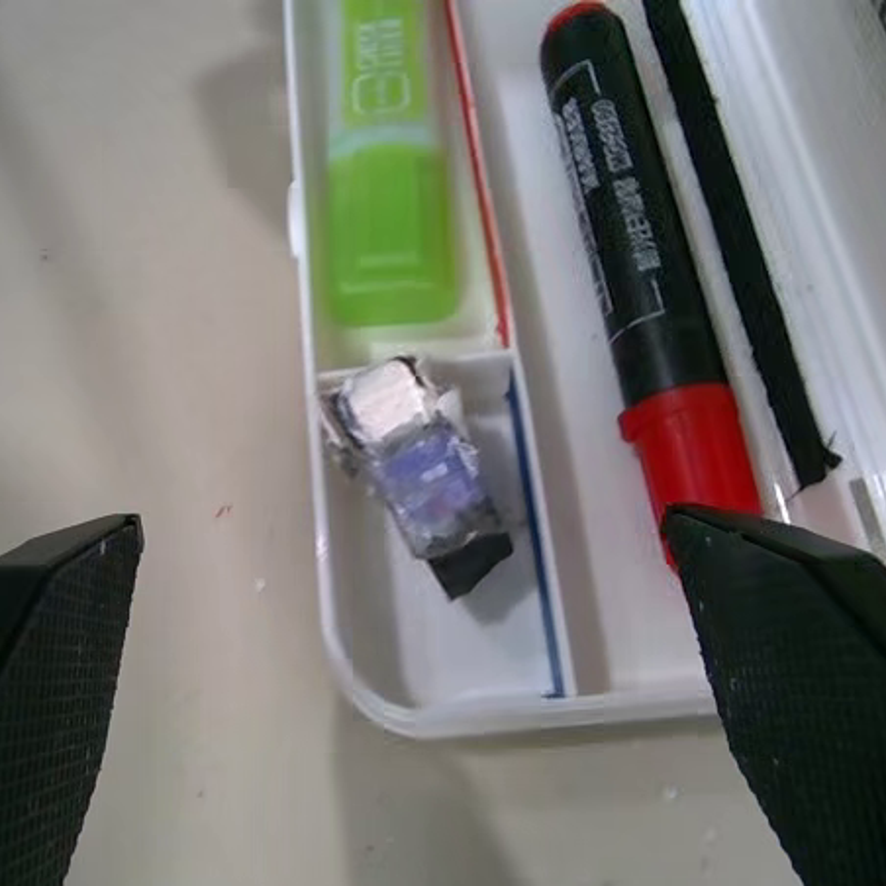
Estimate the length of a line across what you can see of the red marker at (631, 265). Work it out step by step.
Physical size ~ 1.7 cm
Edges: (596, 274), (691, 251)
Size in the image = sqrt((691 - 596)**2 + (274 - 251)**2) = 98 px
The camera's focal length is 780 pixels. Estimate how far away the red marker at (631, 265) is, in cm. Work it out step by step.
Depth = focal length * physical size / size in the image = 780 * 1.7 / 98 = 13.5 cm
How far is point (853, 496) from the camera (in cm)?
13.4
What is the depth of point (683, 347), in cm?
13.7
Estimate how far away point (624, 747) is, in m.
0.128
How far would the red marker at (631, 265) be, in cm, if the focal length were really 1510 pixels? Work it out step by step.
Depth = focal length * physical size / size in the image = 1510 * 1.7 / 98 = 26.2 cm
